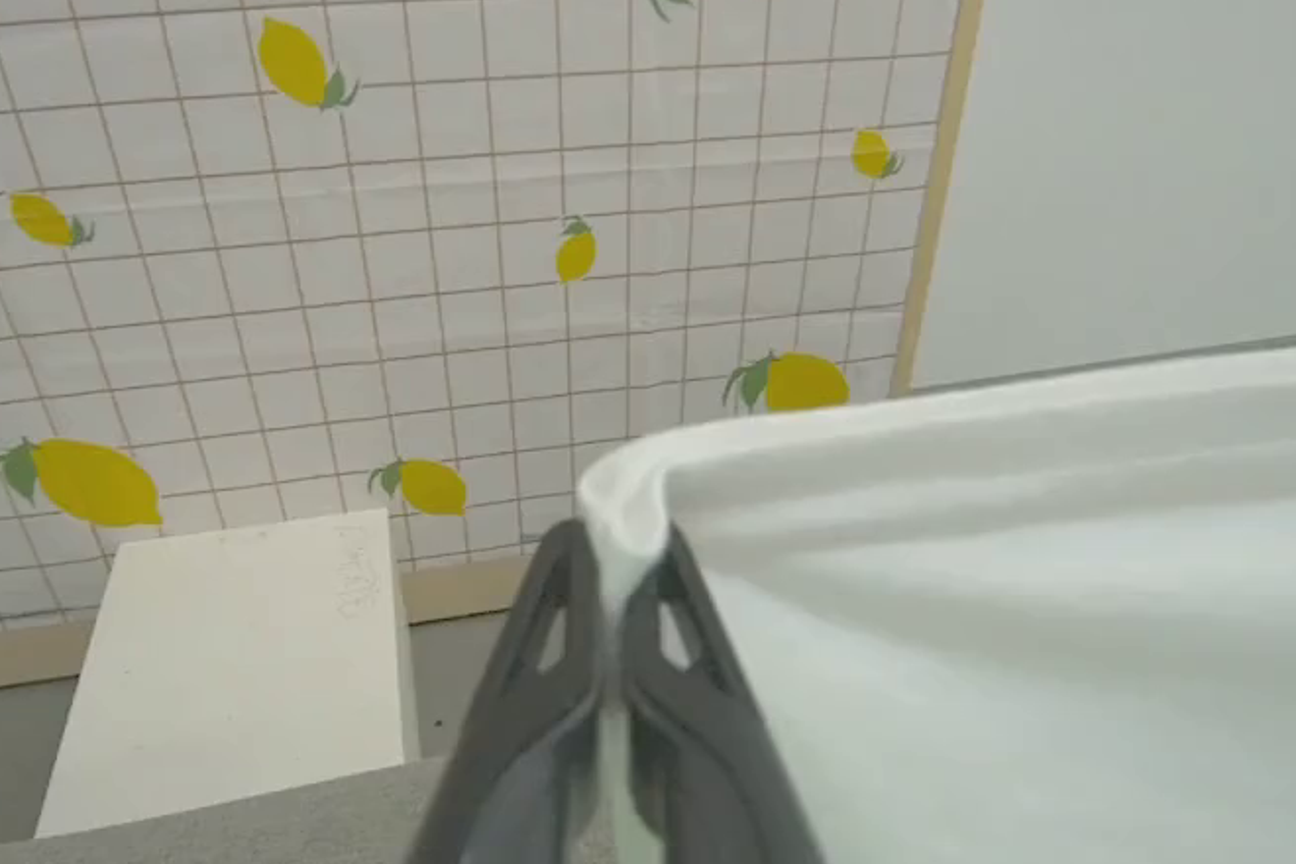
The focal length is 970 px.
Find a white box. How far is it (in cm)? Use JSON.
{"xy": [228, 672], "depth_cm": 69.4}
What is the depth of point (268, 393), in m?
0.76
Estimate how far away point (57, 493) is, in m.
0.77
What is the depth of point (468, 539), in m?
0.88
